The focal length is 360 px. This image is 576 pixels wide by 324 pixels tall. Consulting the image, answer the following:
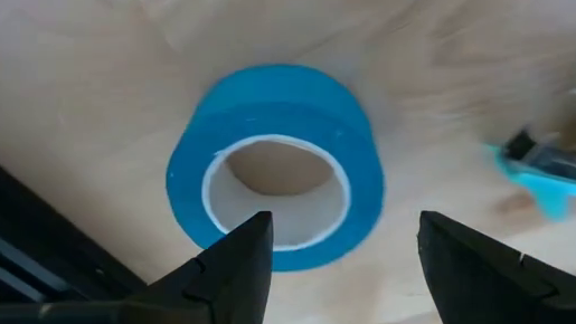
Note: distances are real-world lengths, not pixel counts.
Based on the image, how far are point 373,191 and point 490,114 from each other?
4.9 cm

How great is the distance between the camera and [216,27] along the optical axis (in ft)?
0.33

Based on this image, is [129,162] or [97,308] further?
[129,162]

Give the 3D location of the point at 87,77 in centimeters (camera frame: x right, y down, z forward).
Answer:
(-5.9, -2.5, 11.0)

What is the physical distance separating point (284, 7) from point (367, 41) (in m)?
0.02

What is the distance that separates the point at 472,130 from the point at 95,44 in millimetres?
116

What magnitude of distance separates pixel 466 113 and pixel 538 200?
51 mm

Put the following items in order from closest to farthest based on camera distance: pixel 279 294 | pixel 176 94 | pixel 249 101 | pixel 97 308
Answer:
pixel 97 308 → pixel 249 101 → pixel 176 94 → pixel 279 294

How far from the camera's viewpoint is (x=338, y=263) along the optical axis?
15.6 centimetres

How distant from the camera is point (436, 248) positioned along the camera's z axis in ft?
0.29

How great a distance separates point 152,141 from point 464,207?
115mm

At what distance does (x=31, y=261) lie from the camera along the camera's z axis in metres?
0.14

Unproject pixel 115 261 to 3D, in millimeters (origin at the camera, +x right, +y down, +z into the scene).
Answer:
(-73, 42, 158)

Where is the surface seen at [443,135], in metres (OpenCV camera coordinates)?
(0.051, -0.009, 0.115)

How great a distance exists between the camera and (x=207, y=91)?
111 millimetres

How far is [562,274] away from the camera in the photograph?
0.205 ft

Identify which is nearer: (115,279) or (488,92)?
(488,92)

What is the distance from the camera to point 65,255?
0.14 meters

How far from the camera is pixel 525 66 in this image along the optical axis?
99 millimetres

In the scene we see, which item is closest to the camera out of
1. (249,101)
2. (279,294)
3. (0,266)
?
(249,101)

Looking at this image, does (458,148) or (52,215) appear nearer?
(458,148)

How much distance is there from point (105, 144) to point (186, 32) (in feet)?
0.17

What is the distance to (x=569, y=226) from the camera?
0.448ft
